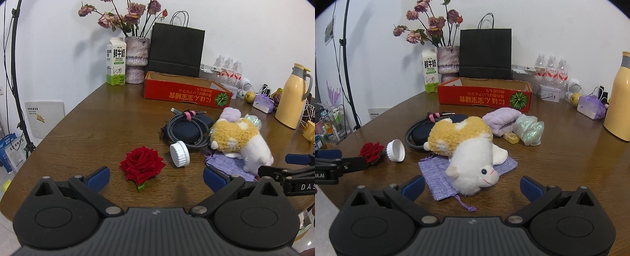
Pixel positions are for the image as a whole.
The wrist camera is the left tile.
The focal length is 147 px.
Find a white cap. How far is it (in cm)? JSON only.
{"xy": [180, 151], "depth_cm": 20.8}
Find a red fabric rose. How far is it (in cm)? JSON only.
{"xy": [142, 165], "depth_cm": 18.3}
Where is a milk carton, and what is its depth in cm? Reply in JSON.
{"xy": [116, 62], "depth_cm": 59.1}
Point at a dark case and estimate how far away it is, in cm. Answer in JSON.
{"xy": [188, 127], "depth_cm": 29.1}
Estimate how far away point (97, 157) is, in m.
0.223
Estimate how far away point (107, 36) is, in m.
0.652
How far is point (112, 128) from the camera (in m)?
0.306
